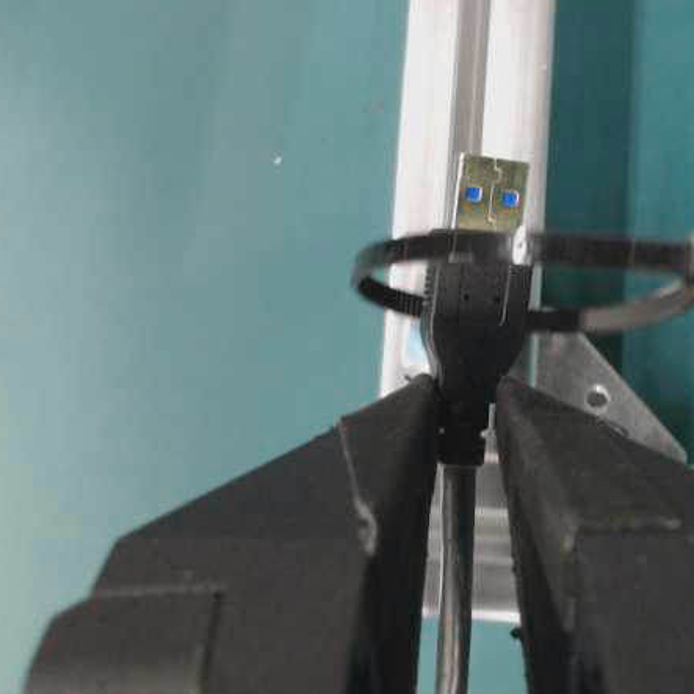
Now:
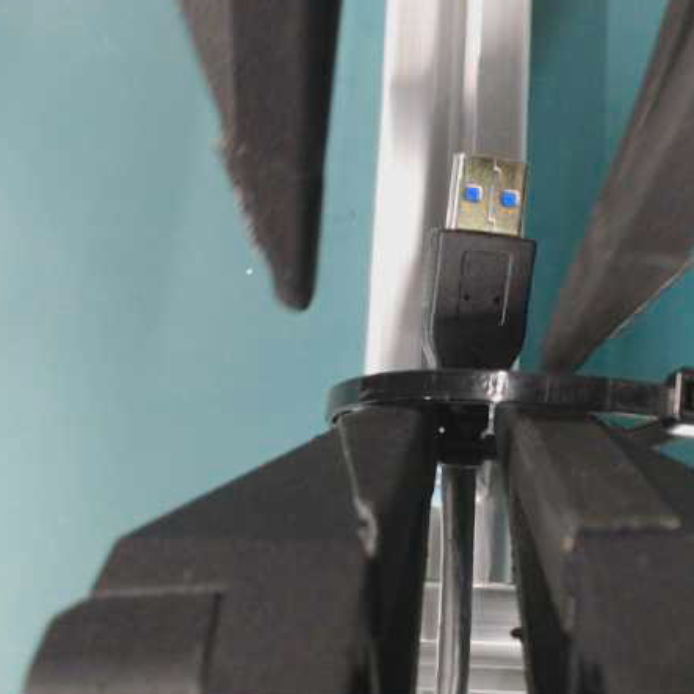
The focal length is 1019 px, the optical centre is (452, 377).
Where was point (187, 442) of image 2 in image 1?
[212, 329]
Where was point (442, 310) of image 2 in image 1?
moved
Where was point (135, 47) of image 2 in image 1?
out of view
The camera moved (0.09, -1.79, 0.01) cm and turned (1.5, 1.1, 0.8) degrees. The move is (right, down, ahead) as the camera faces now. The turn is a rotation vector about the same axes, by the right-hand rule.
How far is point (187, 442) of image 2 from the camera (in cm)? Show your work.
Match in image 1: (212, 329)
Lens distortion: small
With the camera's turn undone = (212, 329) rotated by (-1.5, -1.1, -0.8) degrees = (191, 359)
Disparity in y = 359 - 442 = -83 px
Pixels from centre = 359 - 377 = -18 px
Depth = (focal length × move down - pixels from centre × move ahead) / disparity = (1019 × (-1.79) - (-18) × 0.01) / (-83) = (-1824.01 - (-0.18)) / (-83) = -1823.83 / (-83) = 22.0 cm
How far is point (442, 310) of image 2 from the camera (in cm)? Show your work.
Match in image 1: it moved, so can't triangulate
Depth by eye ≈ 16.1 cm
